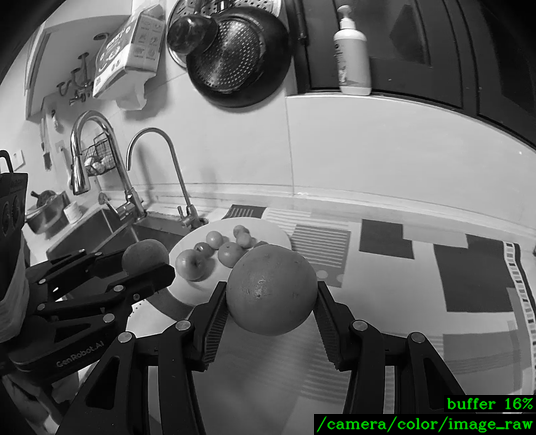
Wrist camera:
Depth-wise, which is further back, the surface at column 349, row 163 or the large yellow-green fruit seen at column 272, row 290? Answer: The surface at column 349, row 163 sits farther back.
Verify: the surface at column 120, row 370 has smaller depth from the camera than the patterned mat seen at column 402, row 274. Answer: Yes.
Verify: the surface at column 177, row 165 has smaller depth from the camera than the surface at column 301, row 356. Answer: No.
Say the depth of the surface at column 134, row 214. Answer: Around 56.1 cm.
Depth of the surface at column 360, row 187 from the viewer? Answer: Close to 36.7 cm.
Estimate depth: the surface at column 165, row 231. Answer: The surface at column 165, row 231 sits about 49.3 cm away.
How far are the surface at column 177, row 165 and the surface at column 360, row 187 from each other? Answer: Roughly 37.3 cm in a straight line.
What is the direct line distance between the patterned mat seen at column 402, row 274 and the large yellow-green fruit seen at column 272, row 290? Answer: About 27.5 cm apart.
